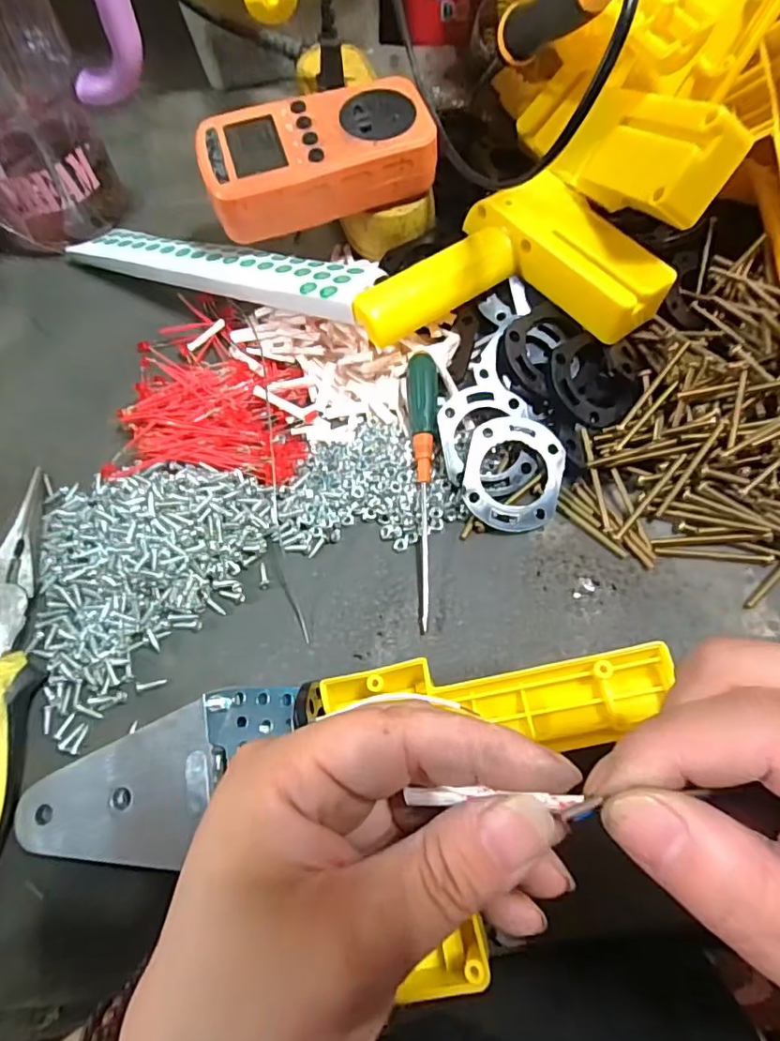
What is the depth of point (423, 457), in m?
0.277
